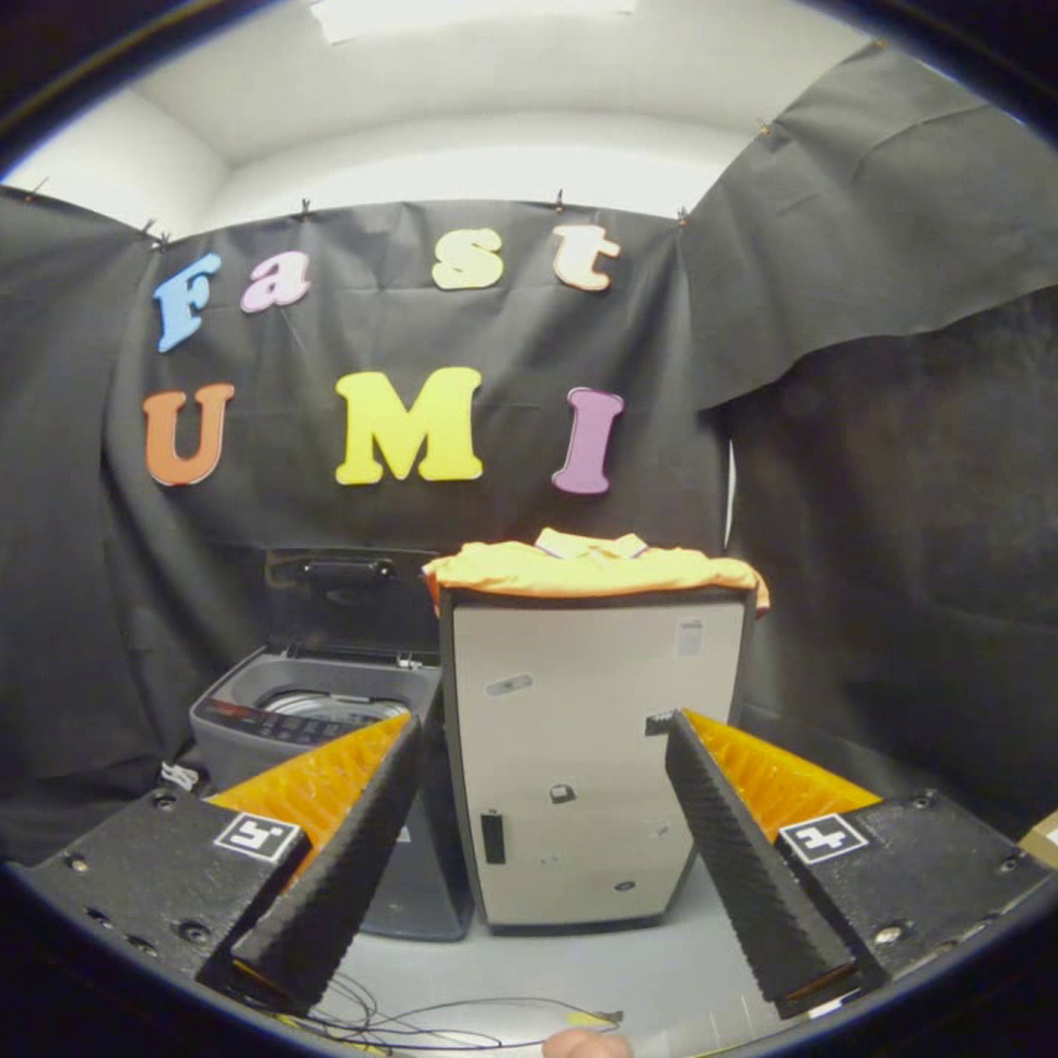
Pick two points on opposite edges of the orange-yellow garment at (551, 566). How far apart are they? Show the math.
Actual size: about 38.8 cm
Edge pixels: (434, 561), (760, 577)
Apparent size = sqrt((760 - 434)^2 + (577 - 561)^2) = 326 px
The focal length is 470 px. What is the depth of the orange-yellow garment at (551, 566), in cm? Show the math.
Distance from the camera = focal length * actual size / apparent size = 470 * 38.8 / 326 = 55.9 cm
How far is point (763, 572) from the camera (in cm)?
100.4
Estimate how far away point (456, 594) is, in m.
0.515
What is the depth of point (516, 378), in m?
1.097
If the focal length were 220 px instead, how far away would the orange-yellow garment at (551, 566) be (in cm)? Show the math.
Distance from the camera = focal length * actual size / apparent size = 220 * 38.8 / 326 = 26.2 cm
